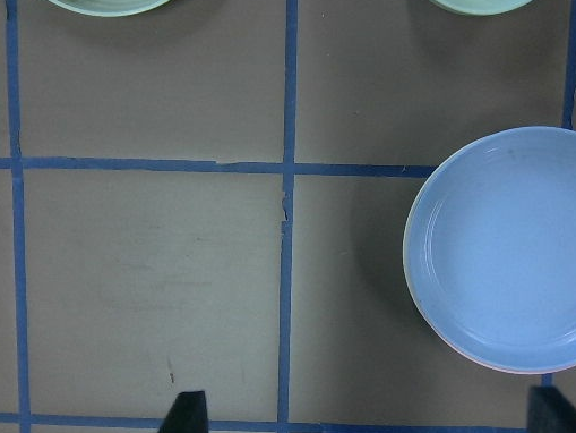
How far does the hand need to go straight ahead to be even with the light blue plate seen at (532, 240)?
A: 21.0 inches
B: 11.9 inches
C: 3.8 inches
D: 6.8 inches
Answer: B
